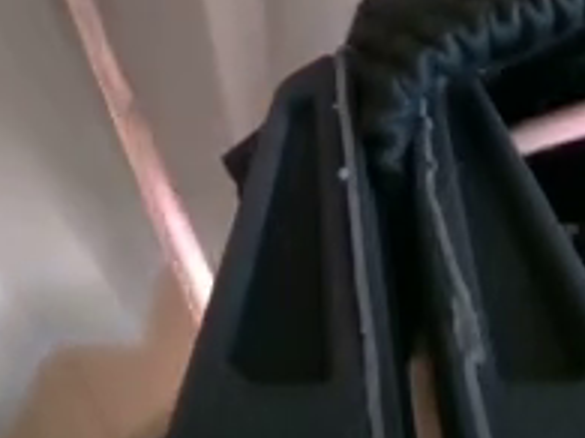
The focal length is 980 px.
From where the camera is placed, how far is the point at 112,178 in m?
1.094

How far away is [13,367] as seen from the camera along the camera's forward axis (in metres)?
1.266

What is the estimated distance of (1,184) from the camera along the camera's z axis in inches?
36.94

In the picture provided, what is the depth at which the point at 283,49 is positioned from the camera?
1125 millimetres

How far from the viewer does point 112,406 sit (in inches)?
51.46

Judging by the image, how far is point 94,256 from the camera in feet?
3.611

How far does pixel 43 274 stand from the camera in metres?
1.129
